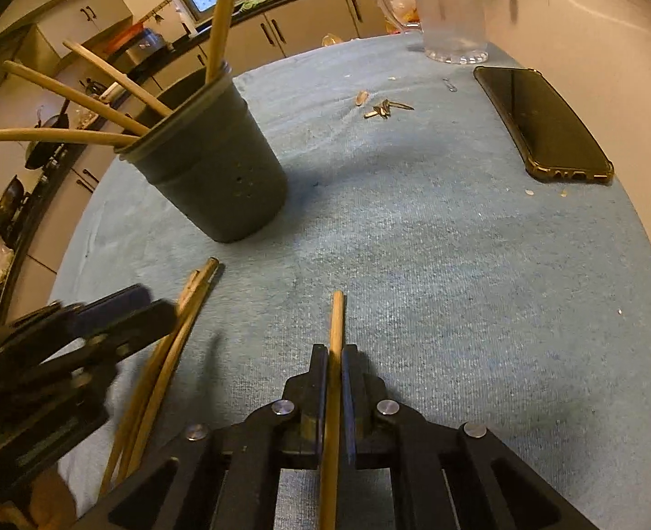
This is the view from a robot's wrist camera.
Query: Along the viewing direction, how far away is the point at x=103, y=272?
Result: 239 millimetres
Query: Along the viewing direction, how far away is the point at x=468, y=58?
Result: 222 millimetres
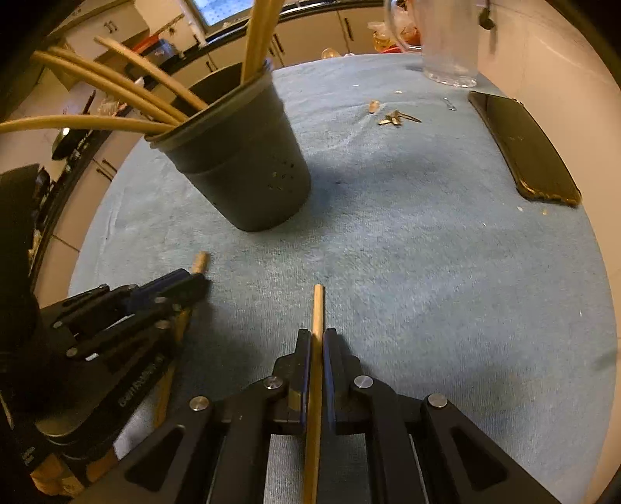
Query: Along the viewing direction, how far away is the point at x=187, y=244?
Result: 184 millimetres
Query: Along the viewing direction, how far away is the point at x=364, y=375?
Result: 82 millimetres
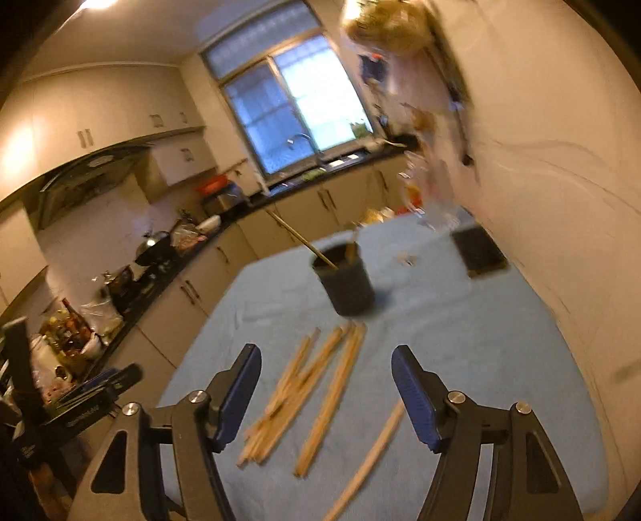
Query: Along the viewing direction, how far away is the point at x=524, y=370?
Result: 196 millimetres
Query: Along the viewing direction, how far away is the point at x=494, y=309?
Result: 283 millimetres
